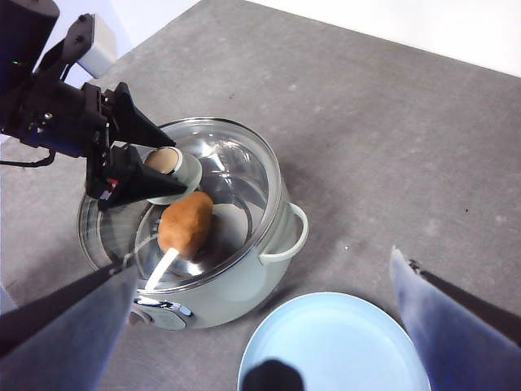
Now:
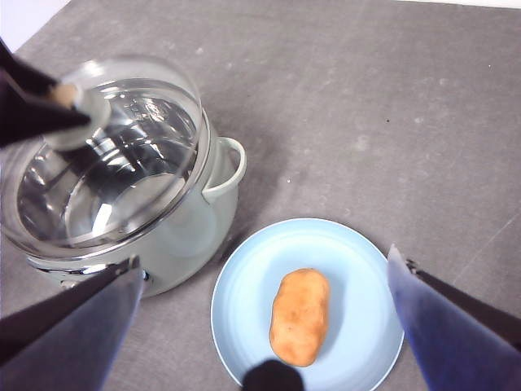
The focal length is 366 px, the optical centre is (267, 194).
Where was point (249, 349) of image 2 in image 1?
out of view
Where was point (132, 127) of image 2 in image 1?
[213, 163]
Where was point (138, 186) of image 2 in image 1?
hidden
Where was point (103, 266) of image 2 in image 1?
[157, 301]
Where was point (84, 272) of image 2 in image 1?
[138, 302]
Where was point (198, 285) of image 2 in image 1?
[235, 328]
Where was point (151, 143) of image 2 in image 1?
[226, 178]
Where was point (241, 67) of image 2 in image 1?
[328, 113]
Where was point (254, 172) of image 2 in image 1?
[314, 228]
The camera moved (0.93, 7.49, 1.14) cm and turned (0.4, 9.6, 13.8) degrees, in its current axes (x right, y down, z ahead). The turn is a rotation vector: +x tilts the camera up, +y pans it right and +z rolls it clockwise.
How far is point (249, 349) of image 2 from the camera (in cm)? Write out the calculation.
In image 1: out of view, so can't triangulate
Depth by eye ≈ 38.5 cm
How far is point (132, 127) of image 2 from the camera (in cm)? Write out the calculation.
In image 1: (213, 163)
Lens distortion: small
With the camera's turn undone = (213, 163) rotated by (-0.4, -9.6, -13.8) degrees = (143, 186)
Disparity in y = 186 - 127 = 59 px
Pixels from centre = 186 - 194 = -8 px
Depth = (focal length · move down - pixels from centre · move ahead) / disparity = (366 · 7.49 - (-8) · 1.14) / 59 = (2741.34 - (-9.12)) / 59 = 2750.46 / 59 = 46.6 cm
